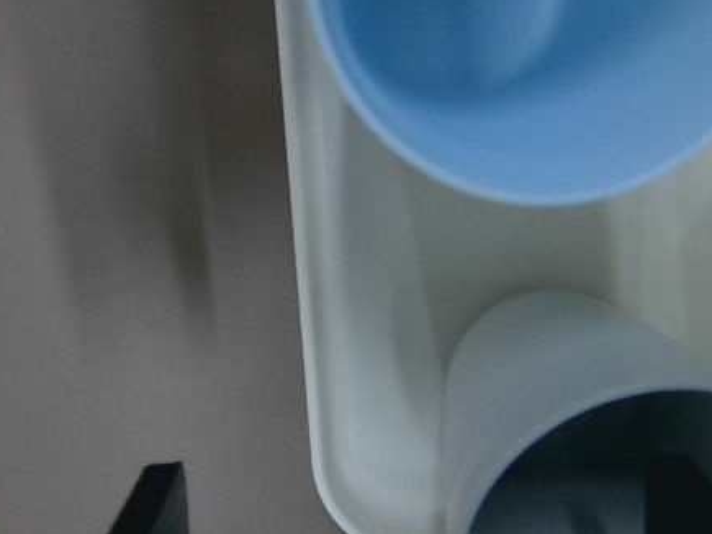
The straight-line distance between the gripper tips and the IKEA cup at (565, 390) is 1.5 in.
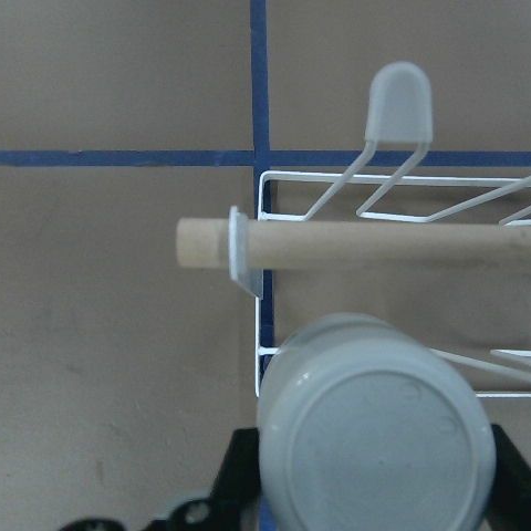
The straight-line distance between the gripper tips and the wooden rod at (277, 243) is 2.9 in.
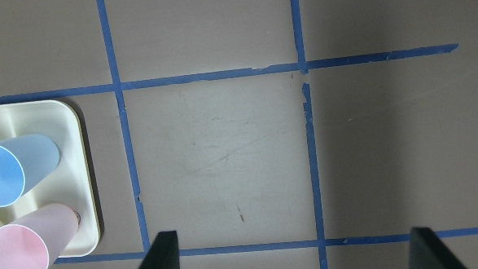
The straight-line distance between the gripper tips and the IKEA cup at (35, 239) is 17.5 in.
